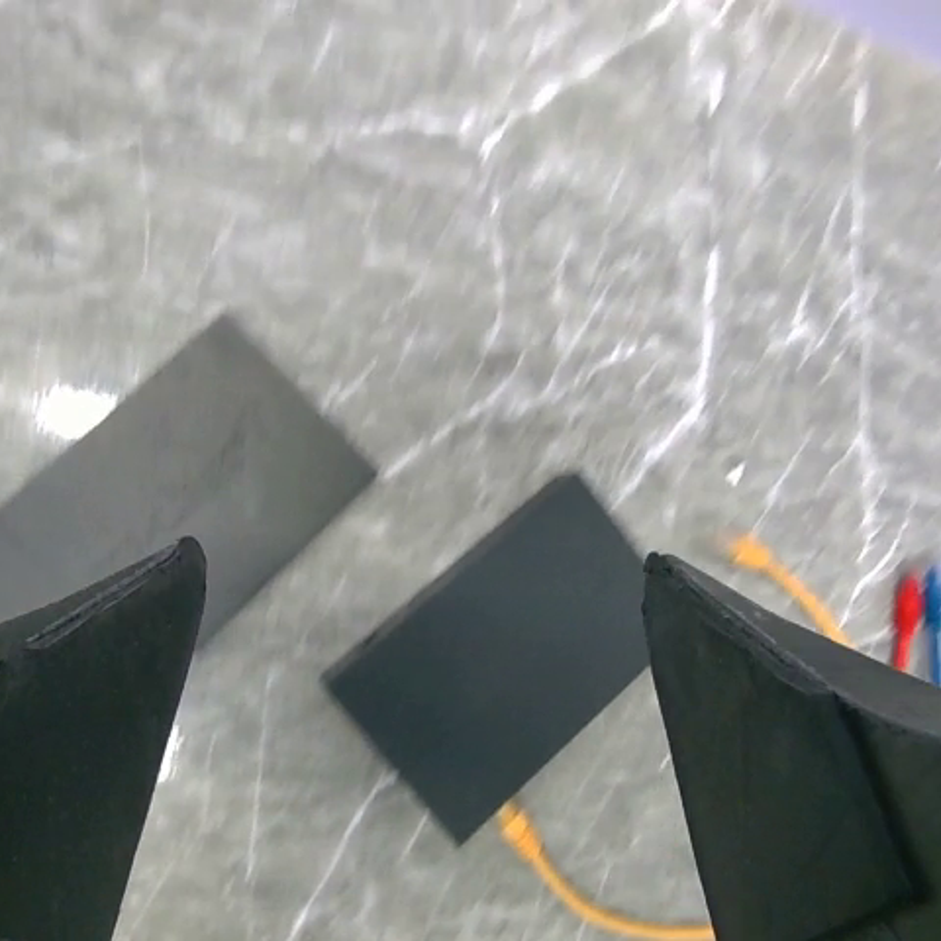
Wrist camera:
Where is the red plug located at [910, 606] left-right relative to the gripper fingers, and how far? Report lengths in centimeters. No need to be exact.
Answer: Roughly 27 cm to the right.
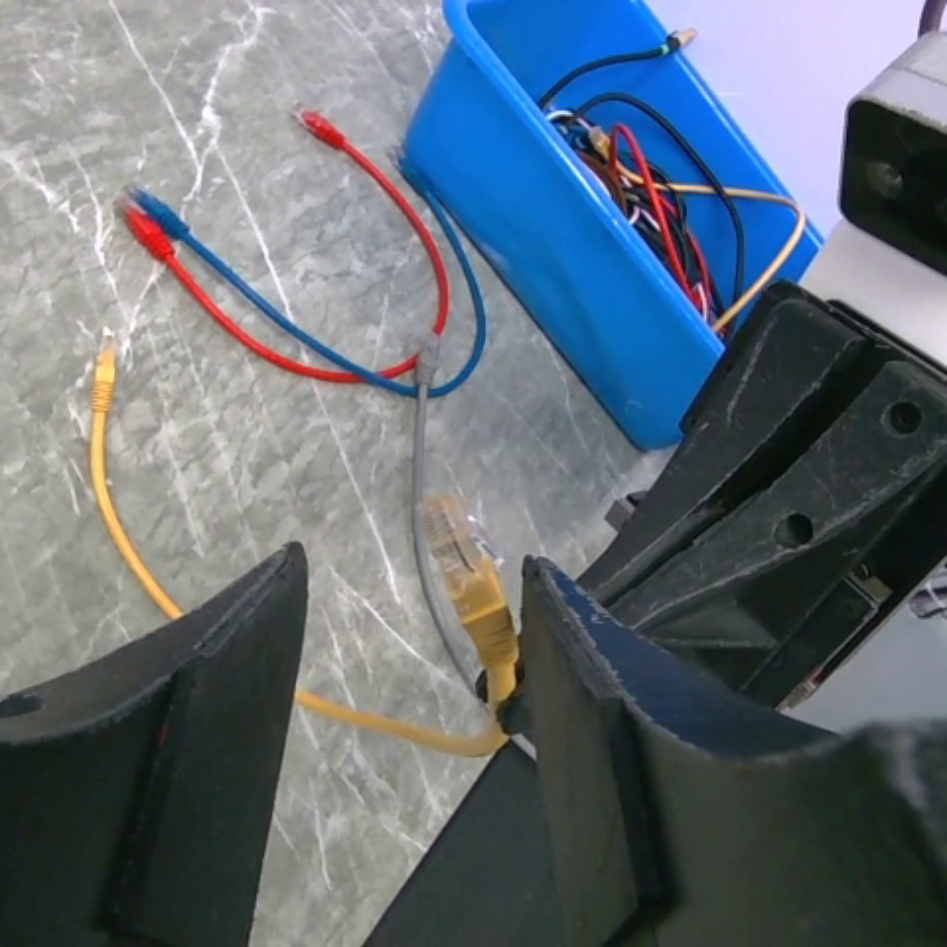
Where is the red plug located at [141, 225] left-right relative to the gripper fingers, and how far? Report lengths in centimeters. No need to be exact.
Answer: Roughly 17 cm to the left.
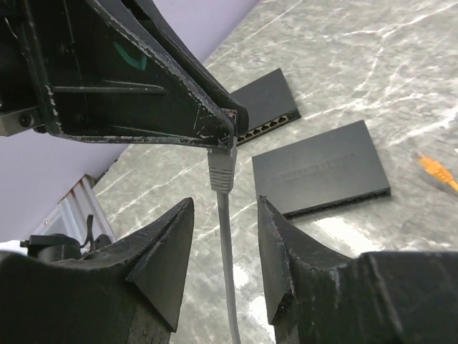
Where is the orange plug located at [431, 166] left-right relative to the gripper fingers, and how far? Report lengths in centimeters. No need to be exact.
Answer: Roughly 21 cm to the right.
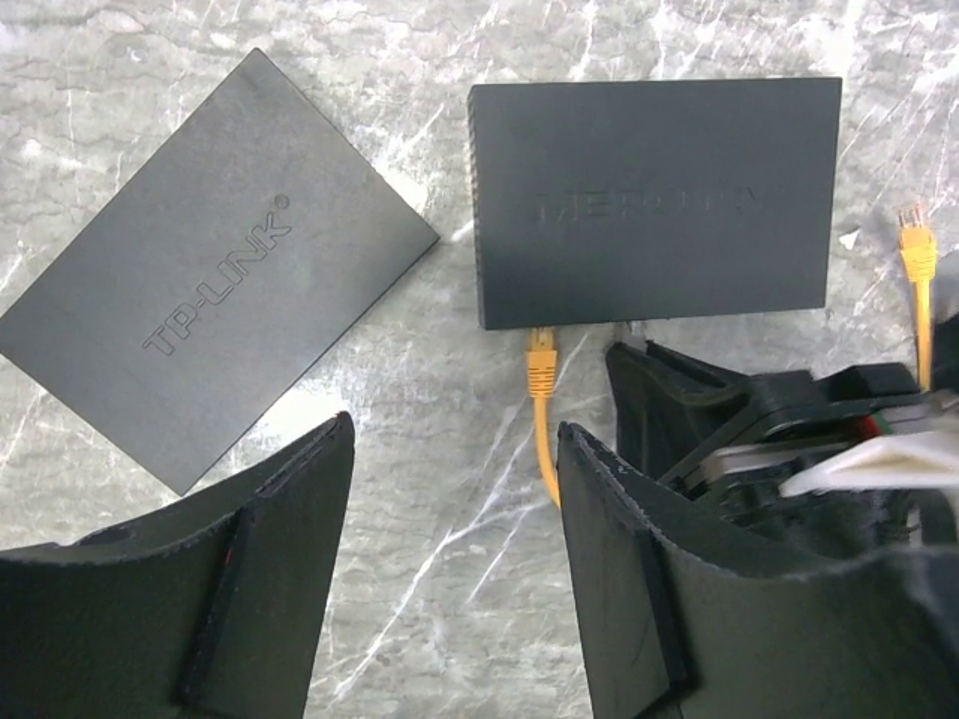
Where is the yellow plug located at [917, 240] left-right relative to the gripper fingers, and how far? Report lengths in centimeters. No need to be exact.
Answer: Roughly 22 cm to the right.
